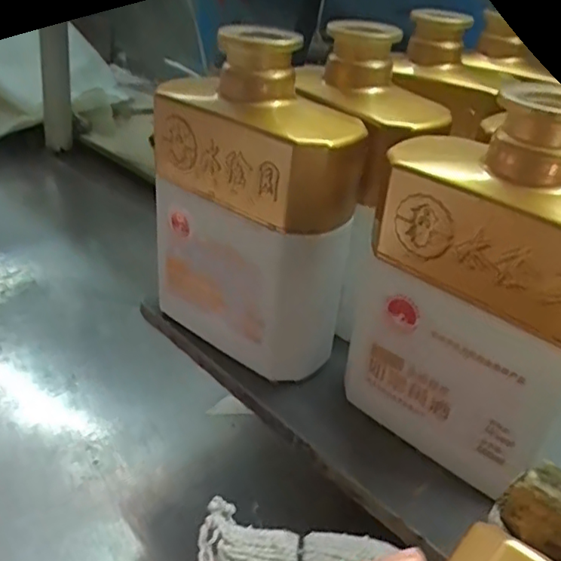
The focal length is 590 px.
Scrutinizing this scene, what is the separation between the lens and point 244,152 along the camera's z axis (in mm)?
265

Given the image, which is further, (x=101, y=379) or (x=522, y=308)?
(x=101, y=379)

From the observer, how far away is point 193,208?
0.309 m

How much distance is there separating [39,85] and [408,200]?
535 mm

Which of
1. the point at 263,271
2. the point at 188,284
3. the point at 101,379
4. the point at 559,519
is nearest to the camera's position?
the point at 559,519

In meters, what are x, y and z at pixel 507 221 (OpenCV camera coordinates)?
(0.083, -0.022, 0.214)

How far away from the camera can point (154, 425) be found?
1.468 feet

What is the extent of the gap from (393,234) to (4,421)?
335mm

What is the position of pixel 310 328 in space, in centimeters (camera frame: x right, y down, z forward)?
(1.6, 2.5, 30.7)

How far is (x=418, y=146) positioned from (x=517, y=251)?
2.73 inches

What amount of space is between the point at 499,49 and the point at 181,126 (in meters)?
0.245

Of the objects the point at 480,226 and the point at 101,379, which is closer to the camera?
the point at 480,226

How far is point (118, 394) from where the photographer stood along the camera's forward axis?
0.476 metres

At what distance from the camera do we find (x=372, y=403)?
0.984 feet

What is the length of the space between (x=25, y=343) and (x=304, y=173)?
360 mm

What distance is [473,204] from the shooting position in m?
0.219

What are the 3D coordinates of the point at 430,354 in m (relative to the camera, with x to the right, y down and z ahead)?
(0.067, 0.033, 0.262)

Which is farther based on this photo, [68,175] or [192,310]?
[68,175]

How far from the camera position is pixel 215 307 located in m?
0.330

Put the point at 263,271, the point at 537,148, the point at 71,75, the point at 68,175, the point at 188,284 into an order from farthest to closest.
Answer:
the point at 71,75 > the point at 68,175 > the point at 188,284 > the point at 263,271 > the point at 537,148

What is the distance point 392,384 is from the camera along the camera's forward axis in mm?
284

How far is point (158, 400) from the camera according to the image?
0.470 meters
